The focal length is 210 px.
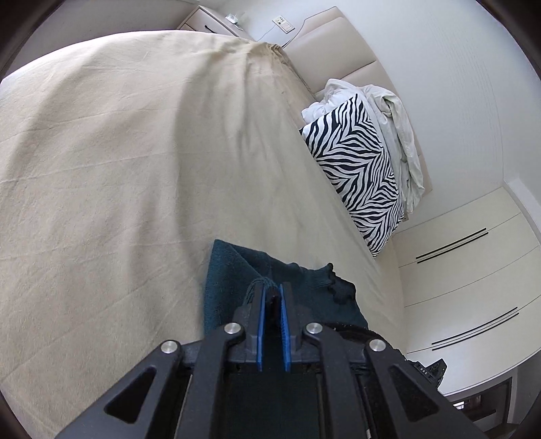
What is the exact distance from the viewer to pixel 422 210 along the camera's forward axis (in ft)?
6.553

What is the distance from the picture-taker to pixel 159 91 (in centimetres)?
17.9

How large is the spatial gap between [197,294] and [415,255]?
2.560m

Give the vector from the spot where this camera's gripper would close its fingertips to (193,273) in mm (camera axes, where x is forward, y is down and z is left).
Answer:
(30, -2, 63)

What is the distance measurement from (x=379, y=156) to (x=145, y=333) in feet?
2.596

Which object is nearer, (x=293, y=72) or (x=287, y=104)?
(x=287, y=104)

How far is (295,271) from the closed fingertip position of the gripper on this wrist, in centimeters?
14.0

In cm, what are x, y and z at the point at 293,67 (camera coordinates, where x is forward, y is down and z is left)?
(114.5, -120.7, -16.3)

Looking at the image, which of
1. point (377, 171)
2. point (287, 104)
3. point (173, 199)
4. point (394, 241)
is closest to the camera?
point (173, 199)

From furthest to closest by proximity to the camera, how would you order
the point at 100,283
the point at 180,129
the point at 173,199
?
the point at 180,129 > the point at 173,199 > the point at 100,283

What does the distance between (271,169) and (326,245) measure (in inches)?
7.28

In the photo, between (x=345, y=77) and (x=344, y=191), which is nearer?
(x=344, y=191)

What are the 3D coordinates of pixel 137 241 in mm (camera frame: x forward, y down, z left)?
(129, 6, 97)

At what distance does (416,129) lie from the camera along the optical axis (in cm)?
140.1

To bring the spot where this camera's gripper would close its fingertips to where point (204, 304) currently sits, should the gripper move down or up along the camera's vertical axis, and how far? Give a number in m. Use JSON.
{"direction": "down", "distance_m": 0.022}

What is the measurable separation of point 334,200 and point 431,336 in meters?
1.893

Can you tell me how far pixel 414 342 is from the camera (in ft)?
4.780

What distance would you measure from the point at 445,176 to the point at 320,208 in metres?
2.219

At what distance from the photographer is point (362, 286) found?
1.724 feet

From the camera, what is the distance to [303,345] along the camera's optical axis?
7.4 cm

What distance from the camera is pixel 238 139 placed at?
0.939 ft

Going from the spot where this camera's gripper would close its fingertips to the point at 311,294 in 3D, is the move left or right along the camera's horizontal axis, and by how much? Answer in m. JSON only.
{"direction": "right", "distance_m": 0.060}

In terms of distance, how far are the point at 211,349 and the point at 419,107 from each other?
2165 millimetres

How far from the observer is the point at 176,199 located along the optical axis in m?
0.169

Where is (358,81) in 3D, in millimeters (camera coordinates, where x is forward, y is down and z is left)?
(1117, -1121, -642)

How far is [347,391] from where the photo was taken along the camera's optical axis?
4.6 cm
